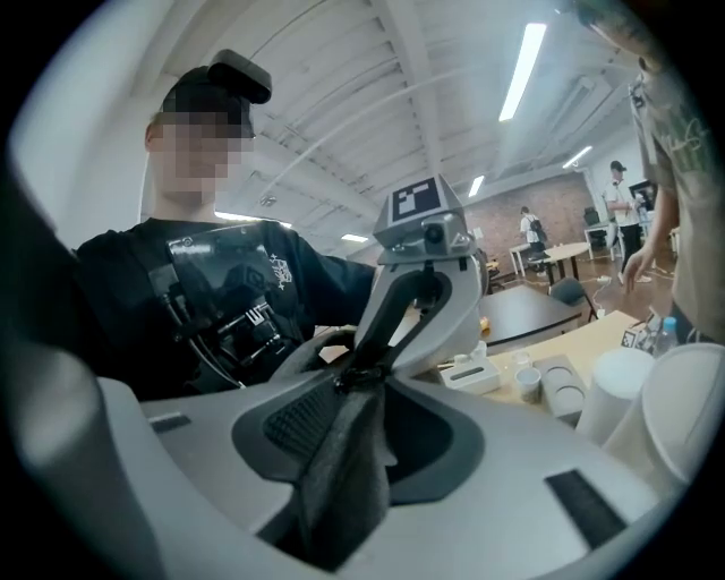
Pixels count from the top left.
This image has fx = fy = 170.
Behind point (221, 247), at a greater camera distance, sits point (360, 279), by 20.7 cm.
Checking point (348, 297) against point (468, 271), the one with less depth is point (468, 271).
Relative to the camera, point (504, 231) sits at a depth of 340.2 cm.
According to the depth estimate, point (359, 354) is 12.4 cm from the camera.
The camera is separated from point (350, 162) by 223.3 cm.
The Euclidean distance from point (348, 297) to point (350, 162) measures 268.9 cm.
